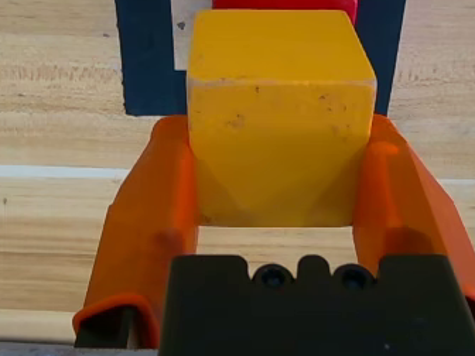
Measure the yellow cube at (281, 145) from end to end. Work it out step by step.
Physical size ≈ 5.5 cm
Edge pixels: (281, 10), (281, 226)
Size in the image = 226 - 10 = 216 px
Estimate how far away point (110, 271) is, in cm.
9.6
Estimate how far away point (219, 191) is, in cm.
13.5
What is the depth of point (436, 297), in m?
0.08
